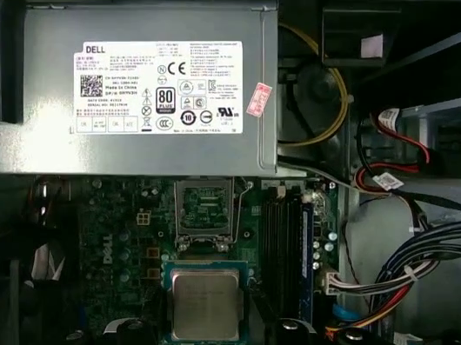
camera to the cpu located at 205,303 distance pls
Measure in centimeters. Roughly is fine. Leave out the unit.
15
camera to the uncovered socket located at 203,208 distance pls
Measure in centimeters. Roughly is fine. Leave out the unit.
30
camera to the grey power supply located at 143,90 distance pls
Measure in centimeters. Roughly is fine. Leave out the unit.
16
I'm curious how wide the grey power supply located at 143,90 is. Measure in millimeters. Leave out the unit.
79
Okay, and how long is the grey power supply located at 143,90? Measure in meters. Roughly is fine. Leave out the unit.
0.12
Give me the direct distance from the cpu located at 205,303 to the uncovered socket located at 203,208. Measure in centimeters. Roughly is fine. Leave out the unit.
15
